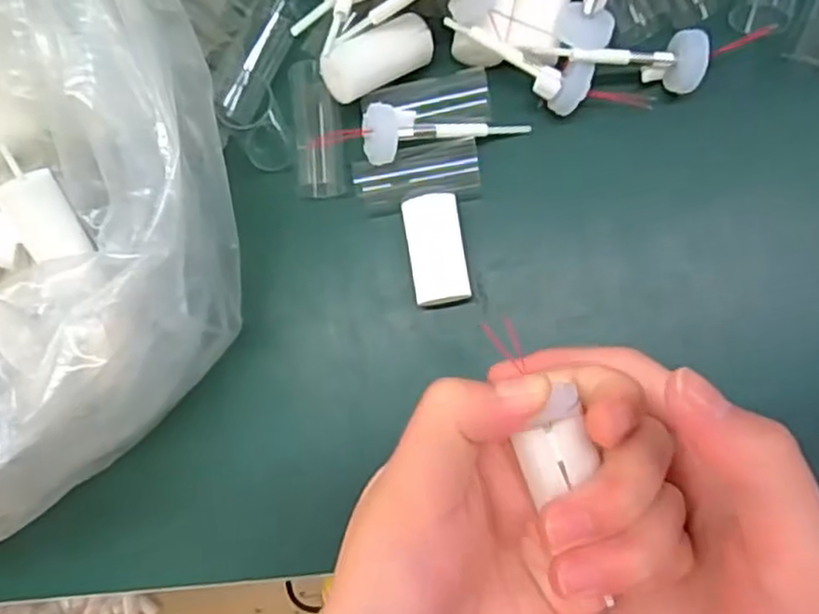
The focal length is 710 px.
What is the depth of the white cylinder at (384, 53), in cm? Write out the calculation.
Opposite edges: (323, 81), (429, 29)
True span ≈ 4.5 cm
Span in pixels = √((429 - 323)² + (81 - 29)²) = 118 px
Depth = focal length · true span / span in pixels = 710 · 4.5 / 118 = 27.1 cm
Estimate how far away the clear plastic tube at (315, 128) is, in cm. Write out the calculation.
Opposite edges: (311, 58), (324, 199)
True span ≈ 5.6 cm
Span in pixels = √((324 - 311)² + (199 - 58)²) = 142 px
Depth = focal length · true span / span in pixels = 710 · 5.6 / 142 = 28.0 cm
